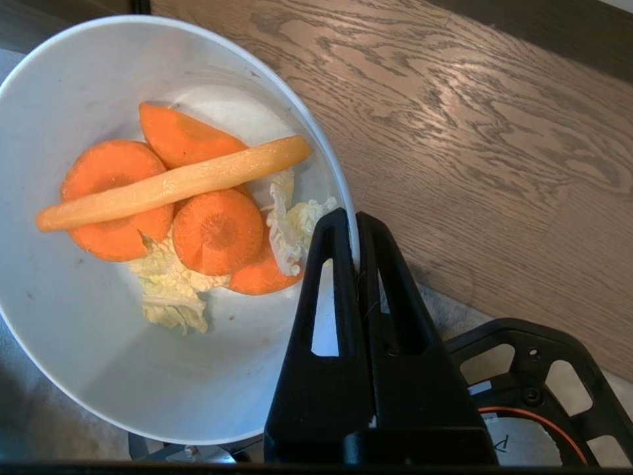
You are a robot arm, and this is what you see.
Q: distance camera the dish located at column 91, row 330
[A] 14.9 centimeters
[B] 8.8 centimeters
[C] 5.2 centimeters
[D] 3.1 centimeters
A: [A]
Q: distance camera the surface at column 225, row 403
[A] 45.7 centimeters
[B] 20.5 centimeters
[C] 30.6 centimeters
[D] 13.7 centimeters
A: [D]
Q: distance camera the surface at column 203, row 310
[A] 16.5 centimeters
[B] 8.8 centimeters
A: [A]
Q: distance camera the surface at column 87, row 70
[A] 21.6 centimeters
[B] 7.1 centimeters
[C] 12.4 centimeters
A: [C]
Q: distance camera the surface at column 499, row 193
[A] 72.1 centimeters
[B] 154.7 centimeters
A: [A]
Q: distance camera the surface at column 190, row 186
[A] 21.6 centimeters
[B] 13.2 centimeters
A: [B]
